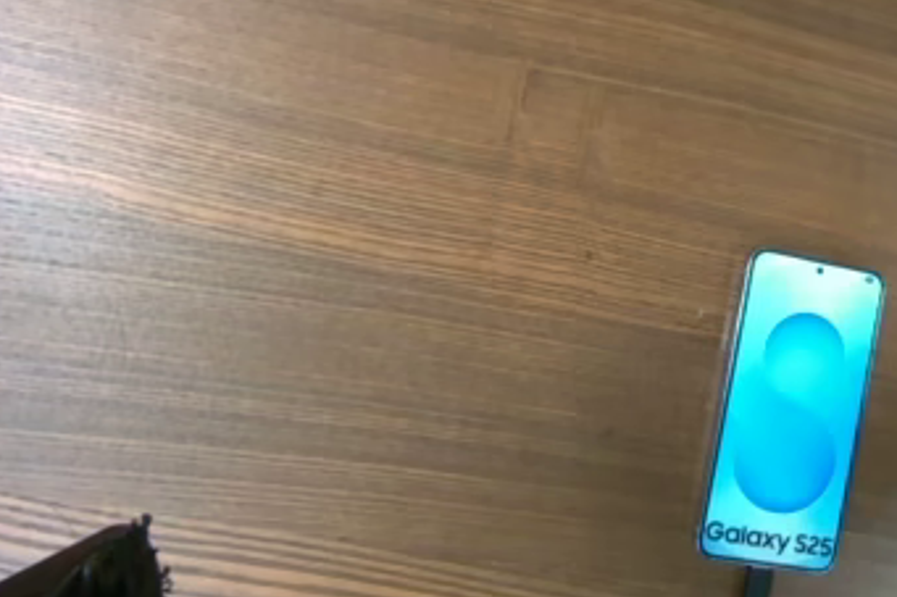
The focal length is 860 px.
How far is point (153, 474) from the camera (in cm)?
35.2
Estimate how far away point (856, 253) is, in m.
0.416
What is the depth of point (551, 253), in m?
0.386
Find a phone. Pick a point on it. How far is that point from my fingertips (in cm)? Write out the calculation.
Where the fingertips would meet: at (569, 580), depth ≈ 9.5 cm
Phone: at (806, 319), depth ≈ 40.2 cm
Ahead = object depth - fingertip depth = 40.2 - 9.5 = 30.7 cm
Right of the fingertips ≈ 10.9 cm
Down from the fingertips ≈ -1.5 cm
Distance = √(ahead² + right² + down²) = √(30.7² + 10.9² + (-1.5)²) = 32.6 cm
